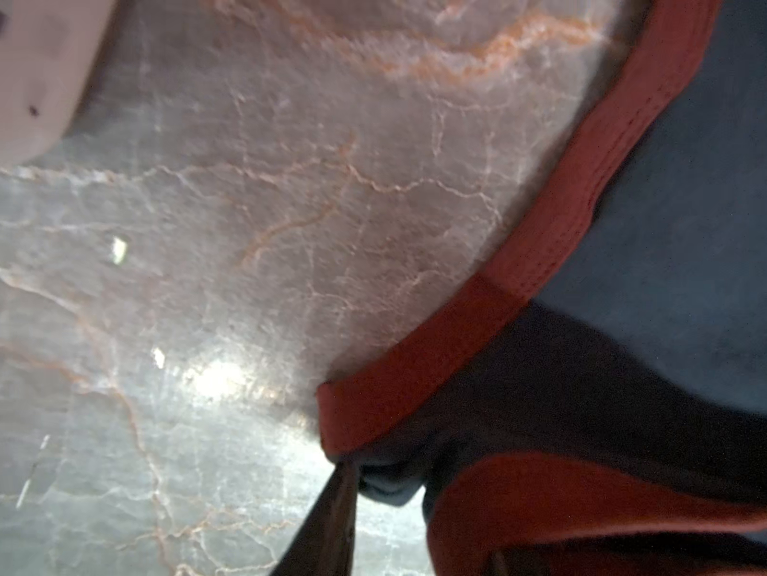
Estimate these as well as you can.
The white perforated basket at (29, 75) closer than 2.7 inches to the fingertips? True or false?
False.
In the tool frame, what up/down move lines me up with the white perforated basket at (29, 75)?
Up 3.7 inches.
